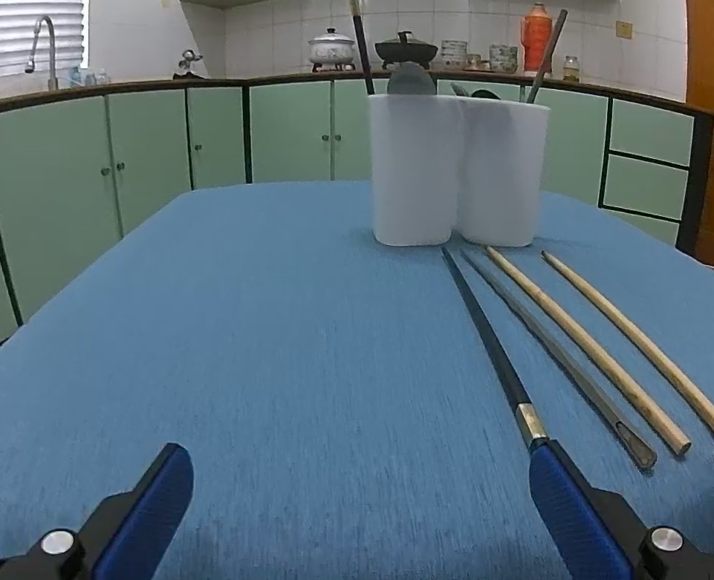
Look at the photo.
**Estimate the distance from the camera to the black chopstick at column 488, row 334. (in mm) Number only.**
228

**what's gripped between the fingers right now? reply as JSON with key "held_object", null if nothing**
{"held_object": null}

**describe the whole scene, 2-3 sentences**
A kitchen with pale green cabinets along the walls and pots, jars and a red-orange flask on the counter. In front is a blue-covered table with two white containers holding utensils, and dark and light wooden-looking sticks lying on the right side. Two blue and black gripper fingers show at the bottom corners.

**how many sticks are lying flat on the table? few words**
Four sticks

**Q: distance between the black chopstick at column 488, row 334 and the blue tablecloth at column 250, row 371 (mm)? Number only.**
120

